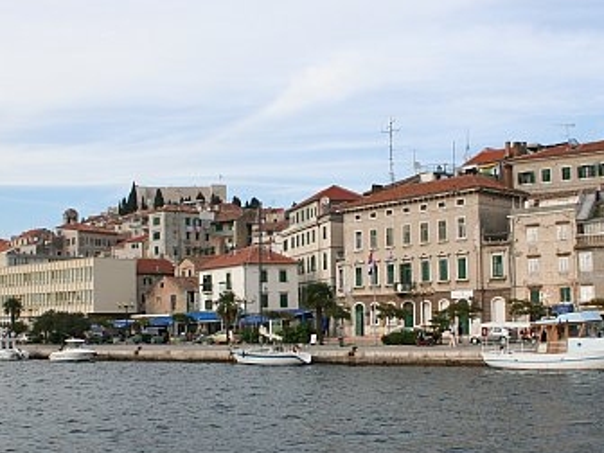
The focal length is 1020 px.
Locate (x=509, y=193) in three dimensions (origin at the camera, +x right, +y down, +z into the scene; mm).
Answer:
(15394, -2459, 75115)

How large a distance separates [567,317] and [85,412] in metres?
26.6

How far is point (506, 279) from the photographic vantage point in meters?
71.0

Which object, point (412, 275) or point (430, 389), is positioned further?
point (412, 275)

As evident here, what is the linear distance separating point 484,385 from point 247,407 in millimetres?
11785

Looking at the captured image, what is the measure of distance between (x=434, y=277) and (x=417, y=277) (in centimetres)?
172

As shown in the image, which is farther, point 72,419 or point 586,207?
point 586,207

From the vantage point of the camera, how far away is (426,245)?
76.5 m

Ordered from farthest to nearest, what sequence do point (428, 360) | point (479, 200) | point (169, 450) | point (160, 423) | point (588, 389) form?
point (479, 200) > point (428, 360) > point (588, 389) > point (160, 423) > point (169, 450)

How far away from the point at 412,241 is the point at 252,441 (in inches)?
2036

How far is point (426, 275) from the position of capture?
76.2 metres

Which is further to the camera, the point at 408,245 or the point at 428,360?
the point at 408,245

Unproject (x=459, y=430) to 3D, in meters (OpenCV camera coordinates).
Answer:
(4.38, 5.67, 27.95)

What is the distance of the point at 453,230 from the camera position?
74515 millimetres

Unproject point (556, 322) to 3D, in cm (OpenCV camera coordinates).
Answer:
(1330, 502, 5258)

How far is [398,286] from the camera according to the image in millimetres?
77710

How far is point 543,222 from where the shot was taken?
227 ft

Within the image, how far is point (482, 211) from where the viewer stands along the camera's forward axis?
73135 mm

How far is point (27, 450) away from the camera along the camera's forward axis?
88.6 ft

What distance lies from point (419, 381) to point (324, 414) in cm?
1391

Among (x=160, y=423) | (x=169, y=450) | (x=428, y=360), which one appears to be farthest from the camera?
(x=428, y=360)

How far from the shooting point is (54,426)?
32.7m

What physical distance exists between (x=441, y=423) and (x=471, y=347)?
102 feet
